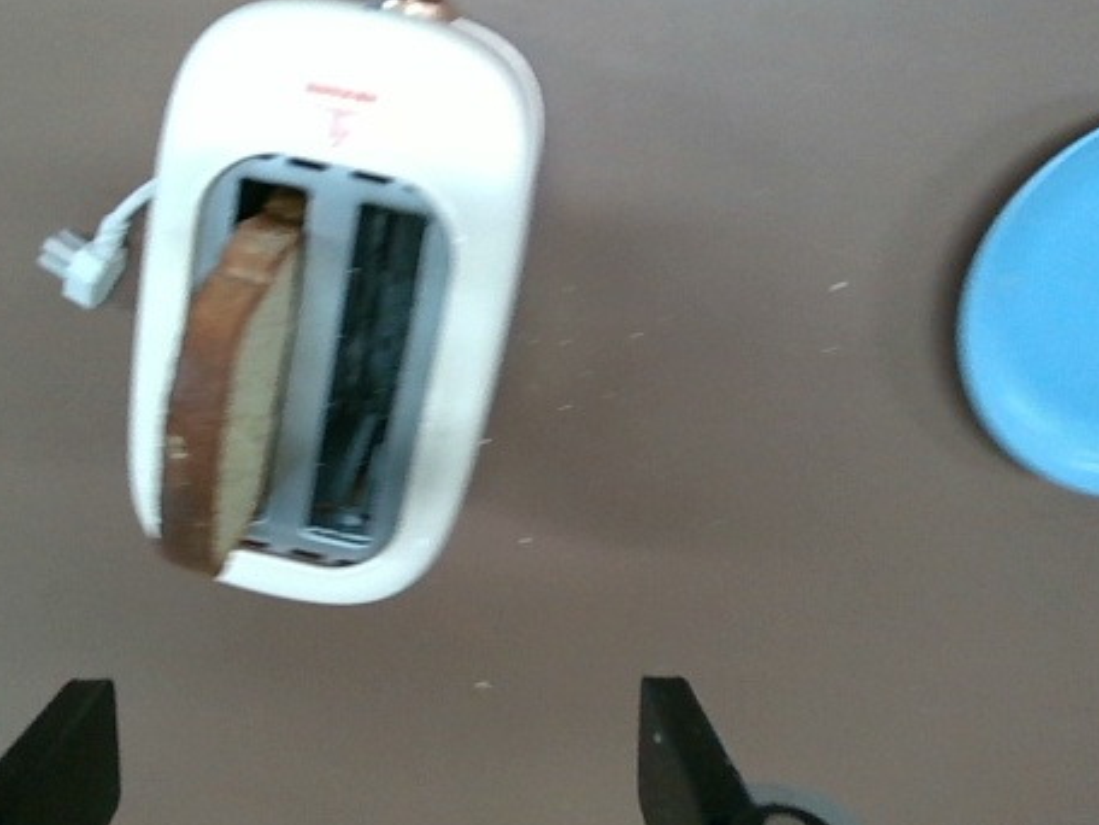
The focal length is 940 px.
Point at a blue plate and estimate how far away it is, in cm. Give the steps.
Pixel: (1083, 297)
Endpoints: (1079, 141), (1079, 488)
Apparent size = 488 − 141 = 347 px
Physical size ≈ 17.4 cm
Distance from the camera = focal length × physical size / apparent size = 940 × 17.4 / 347 = 47.1 cm
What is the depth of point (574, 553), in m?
0.53
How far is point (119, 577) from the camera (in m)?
0.55
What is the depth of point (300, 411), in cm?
34.1
